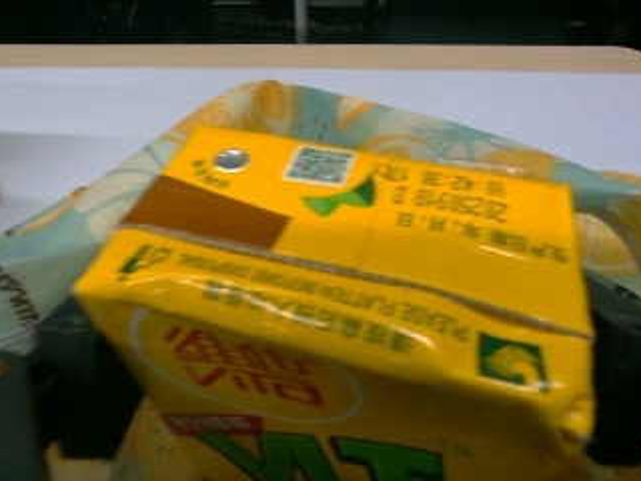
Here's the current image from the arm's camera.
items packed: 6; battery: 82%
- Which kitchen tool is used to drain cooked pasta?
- A colander
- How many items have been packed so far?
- So far, 6 items have been packed.
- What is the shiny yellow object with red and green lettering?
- It is a Vita drink carton.
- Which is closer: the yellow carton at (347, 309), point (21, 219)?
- the yellow carton at (347, 309)
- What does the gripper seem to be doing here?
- Gripping a drink carton
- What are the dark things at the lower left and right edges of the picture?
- The gripper's fingers
